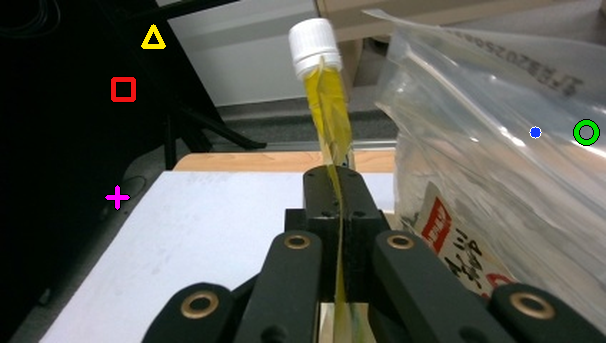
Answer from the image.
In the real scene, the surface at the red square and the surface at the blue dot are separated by 5 feet, point to point.
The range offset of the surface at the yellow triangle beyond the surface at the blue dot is 4 feet.
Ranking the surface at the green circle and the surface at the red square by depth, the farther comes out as the surface at the red square.
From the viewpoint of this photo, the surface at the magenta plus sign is 5 feet away.
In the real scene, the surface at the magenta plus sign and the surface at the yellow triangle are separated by 3 feet, point to point.
